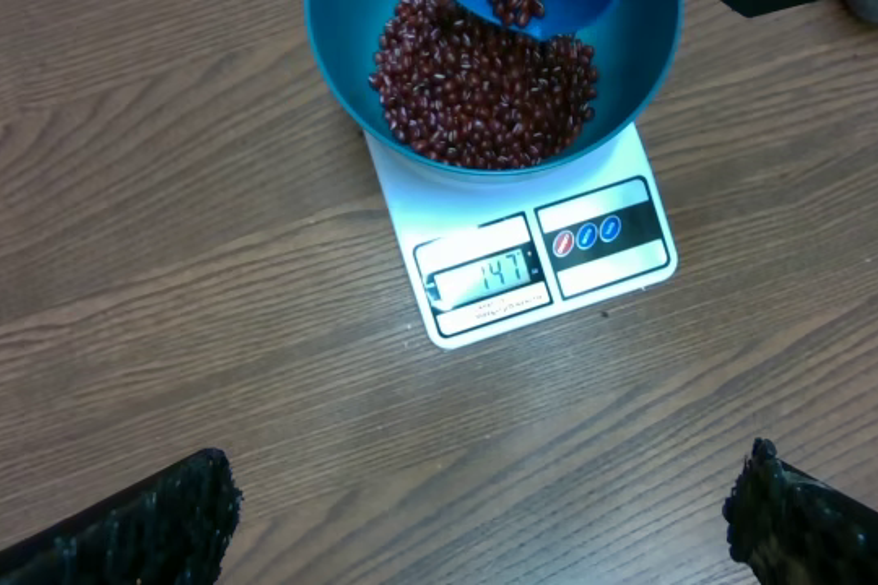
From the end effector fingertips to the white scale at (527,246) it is nine inches.
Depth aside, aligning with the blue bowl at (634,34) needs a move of three inches to the right and three inches up.
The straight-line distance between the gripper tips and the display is eight inches.
